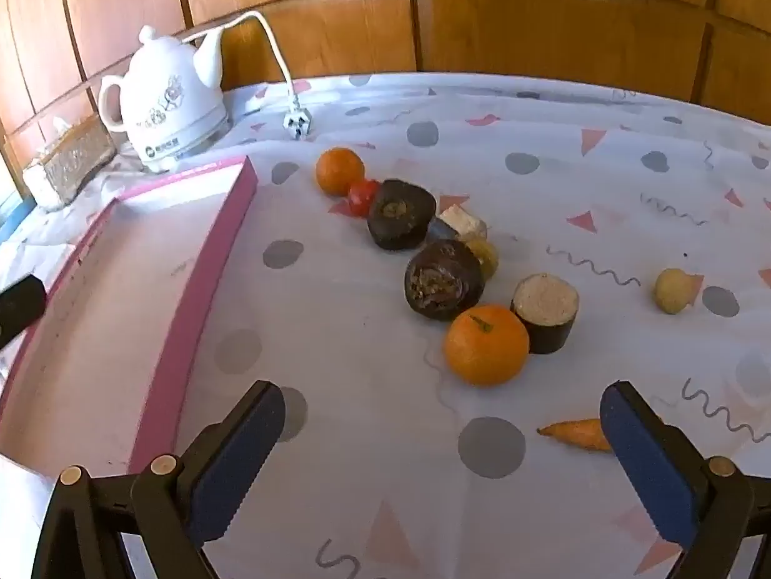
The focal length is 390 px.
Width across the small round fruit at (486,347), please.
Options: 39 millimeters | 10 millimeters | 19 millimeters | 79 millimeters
39 millimeters
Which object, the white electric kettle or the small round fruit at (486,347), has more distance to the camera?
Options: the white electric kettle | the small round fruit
the white electric kettle
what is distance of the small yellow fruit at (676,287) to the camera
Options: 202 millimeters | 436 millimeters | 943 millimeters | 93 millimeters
202 millimeters
